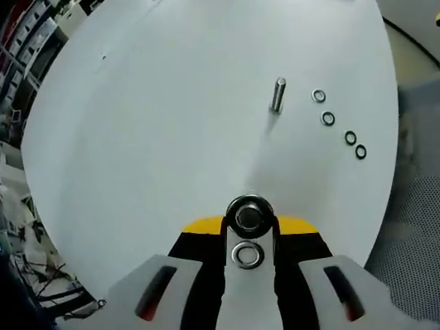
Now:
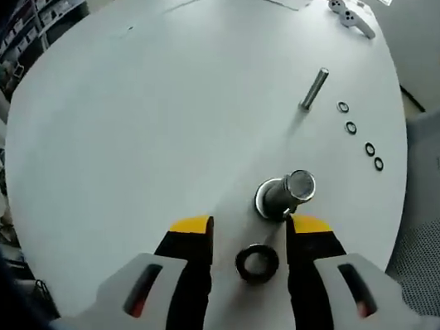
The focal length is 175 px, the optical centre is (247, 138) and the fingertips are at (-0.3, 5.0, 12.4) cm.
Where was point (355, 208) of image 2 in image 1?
[334, 201]
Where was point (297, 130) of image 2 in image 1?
[272, 133]
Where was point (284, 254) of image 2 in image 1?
[271, 255]
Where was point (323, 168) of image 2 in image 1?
[301, 167]
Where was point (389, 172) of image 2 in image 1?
[373, 159]
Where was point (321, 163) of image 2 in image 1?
[299, 162]
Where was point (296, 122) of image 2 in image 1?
[269, 125]
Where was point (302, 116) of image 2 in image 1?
[273, 119]
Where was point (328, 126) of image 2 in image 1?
[303, 122]
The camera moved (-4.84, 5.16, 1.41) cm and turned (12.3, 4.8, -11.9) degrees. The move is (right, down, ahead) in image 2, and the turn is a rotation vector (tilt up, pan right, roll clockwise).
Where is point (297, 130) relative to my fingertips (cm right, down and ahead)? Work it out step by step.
In image 1: (272, 133)
Lens distortion: small
Without the rotation = (272, 133) rotated by (-12.3, -4.8, 11.9) degrees = (254, 174)
Parallax in y = 174 - 130 = 44 px
Pixels from centre = 174 - 138 = 36 px
Depth = (focal length * move down - pixels from centre * move ahead) / parallax = (175 * 5.16 - 36 * 1.41) / 44 = (903 - 50.76) / 44 = 852.24 / 44 = 19.4 cm
Right of the camera: about 5.8 cm
Down from the camera: about -1.0 cm
Offset = (right, down, depth) - fingertips = (5.8, -1.0, 19.4) - (-0.3, 5.0, 12.4) = (6.1, -6.0, 7.0) cm
Between the fingers? no
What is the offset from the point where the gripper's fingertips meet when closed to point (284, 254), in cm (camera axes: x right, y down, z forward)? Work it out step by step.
In image 1: (271, 255)
Lens distortion: too large to triangulate
Depth by eye: about 12.4 cm
Right of the camera: about 3.2 cm
Down from the camera: about 9.9 cm
Offset = (right, down, depth) - fingertips = (3.2, 9.9, 12.4) - (-0.3, 5.0, 12.4) = (3.5, 4.9, 0.0) cm
Between the fingers? no
